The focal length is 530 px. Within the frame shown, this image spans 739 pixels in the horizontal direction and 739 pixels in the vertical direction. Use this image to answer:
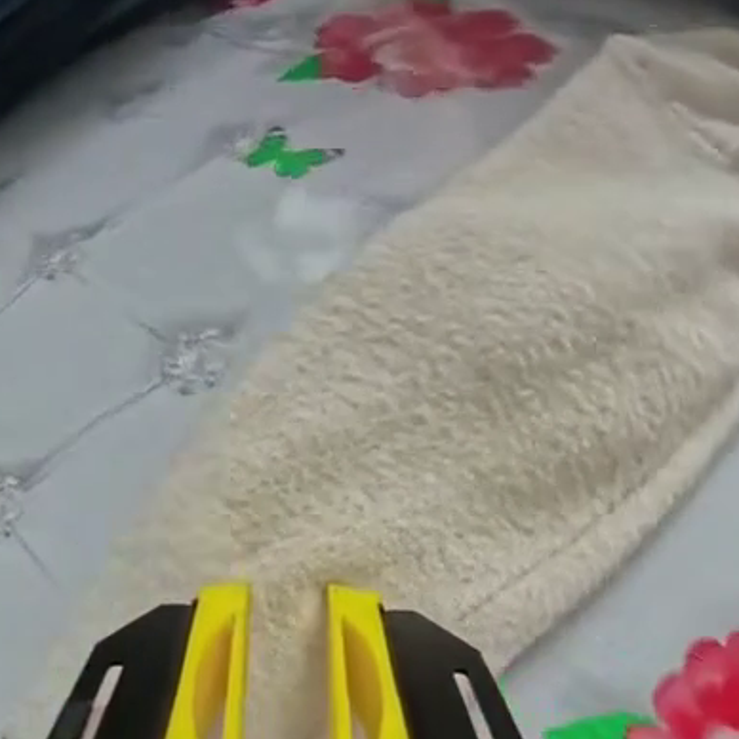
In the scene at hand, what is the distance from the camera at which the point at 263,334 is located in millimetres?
300

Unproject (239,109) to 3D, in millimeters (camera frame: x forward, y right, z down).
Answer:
(406, -91, -208)

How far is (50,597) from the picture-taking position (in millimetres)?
242

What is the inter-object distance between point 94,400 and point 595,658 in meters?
0.301

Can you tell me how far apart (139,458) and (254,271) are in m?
0.127

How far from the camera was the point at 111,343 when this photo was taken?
0.313m

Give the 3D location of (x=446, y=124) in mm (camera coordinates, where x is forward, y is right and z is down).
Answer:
(369, 54, -171)

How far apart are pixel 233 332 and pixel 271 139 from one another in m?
0.164

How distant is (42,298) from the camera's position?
34.2 centimetres

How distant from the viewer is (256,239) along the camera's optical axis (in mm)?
335

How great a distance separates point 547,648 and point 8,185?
53.2 cm

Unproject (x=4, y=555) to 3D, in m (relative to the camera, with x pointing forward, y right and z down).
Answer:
(0.257, -0.216, 0.093)

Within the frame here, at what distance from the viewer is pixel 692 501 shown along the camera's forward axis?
23.3cm

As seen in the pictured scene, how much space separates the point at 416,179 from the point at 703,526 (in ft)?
0.830

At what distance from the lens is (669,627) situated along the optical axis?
20.7 centimetres

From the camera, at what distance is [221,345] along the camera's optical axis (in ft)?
0.985

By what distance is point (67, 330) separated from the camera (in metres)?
0.324

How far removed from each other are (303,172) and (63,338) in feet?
0.613
